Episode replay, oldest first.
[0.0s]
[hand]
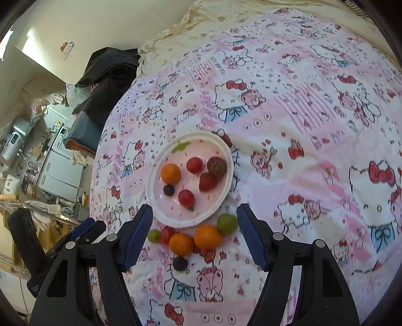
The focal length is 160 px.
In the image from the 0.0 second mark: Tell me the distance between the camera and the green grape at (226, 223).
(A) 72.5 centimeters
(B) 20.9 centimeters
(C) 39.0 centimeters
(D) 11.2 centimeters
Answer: B
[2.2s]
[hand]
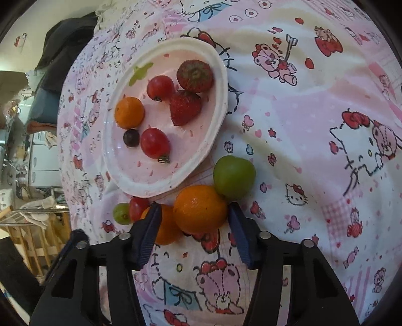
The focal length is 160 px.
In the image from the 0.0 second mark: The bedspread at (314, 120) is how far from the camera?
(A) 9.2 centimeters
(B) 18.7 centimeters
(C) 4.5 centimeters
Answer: B
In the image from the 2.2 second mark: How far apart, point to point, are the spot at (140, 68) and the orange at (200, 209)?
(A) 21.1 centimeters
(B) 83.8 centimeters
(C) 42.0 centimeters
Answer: A
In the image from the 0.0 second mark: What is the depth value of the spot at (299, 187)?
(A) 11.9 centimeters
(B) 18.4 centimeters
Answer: B
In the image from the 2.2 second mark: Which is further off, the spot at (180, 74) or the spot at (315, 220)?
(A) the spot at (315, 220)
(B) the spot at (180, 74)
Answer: B
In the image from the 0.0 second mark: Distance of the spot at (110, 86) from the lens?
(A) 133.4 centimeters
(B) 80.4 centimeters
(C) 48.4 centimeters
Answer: B
